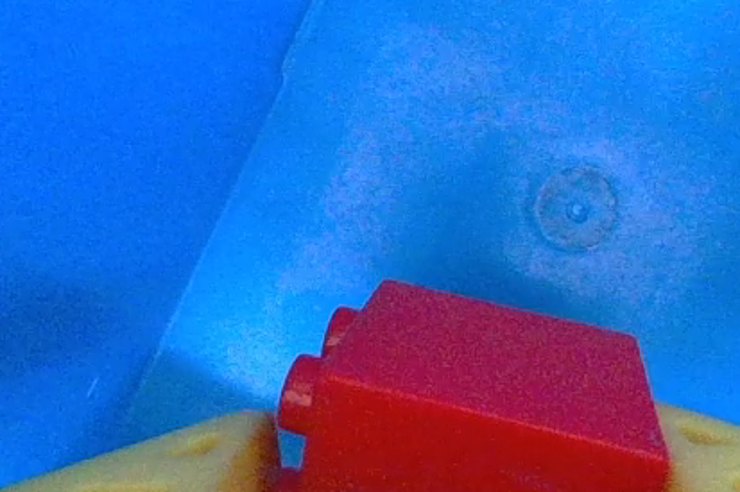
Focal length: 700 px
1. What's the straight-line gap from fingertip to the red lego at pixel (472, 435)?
roughly 23 millimeters
